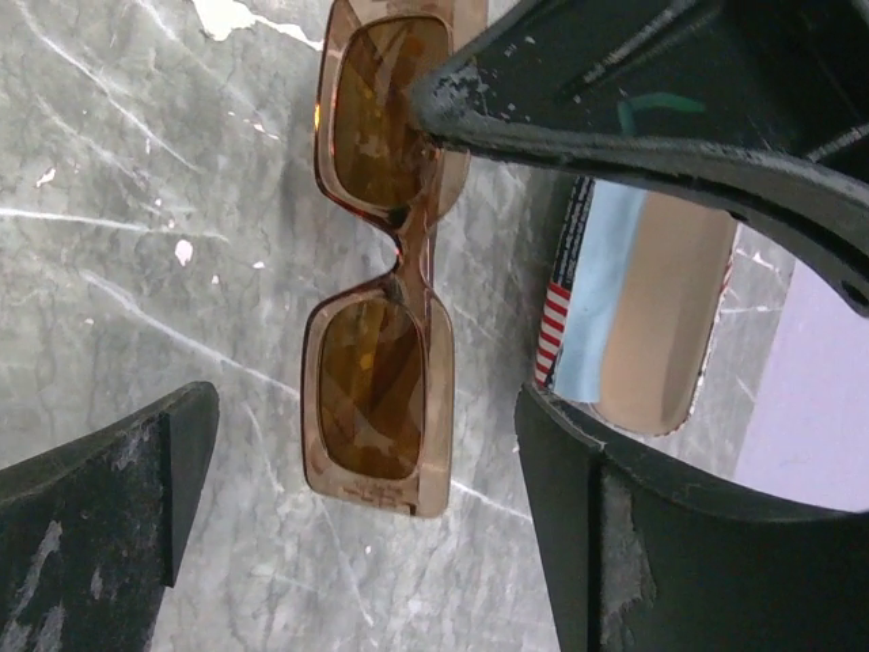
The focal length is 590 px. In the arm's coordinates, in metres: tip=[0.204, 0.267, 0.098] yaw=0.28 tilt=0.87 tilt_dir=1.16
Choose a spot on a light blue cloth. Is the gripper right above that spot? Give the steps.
Light blue cloth: at (619, 200)
Spot straight below the gripper: (325, 377)
Error right in the picture ≈ 0.219 m
Error up in the picture ≈ 0.043 m
Picture right, in the arm's axes = (cos(yaw), sin(yaw)) = (cos(0.28), sin(0.28)) = (0.961, 0.276)
Picture up, in the arm's axes = (-sin(yaw), cos(yaw)) = (-0.276, 0.961)
Move = error right · picture right + error up · picture up = 0.219 · (0.961, 0.276) + 0.043 · (-0.276, 0.961) = (0.199, 0.102) m
Target = tip + move = (0.204, 0.267) + (0.199, 0.102) = (0.403, 0.369) m
Length of the move = √(0.199² + 0.102²) = 0.224 m
Lined up (within 0.02 m)? 0.224 ≥ 0.02, so no
